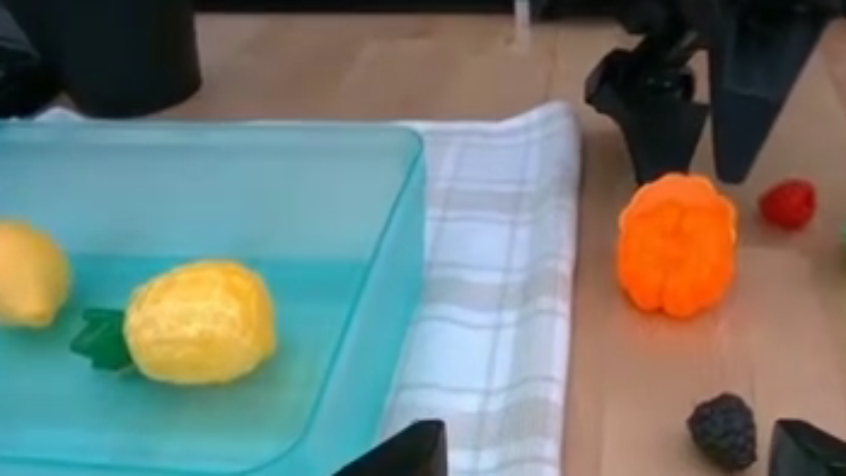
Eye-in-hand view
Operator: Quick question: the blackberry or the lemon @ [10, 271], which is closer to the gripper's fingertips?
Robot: The blackberry.
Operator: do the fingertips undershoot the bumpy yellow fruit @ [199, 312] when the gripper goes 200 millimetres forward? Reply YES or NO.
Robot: NO.
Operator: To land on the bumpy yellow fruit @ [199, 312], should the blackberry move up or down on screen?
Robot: Up.
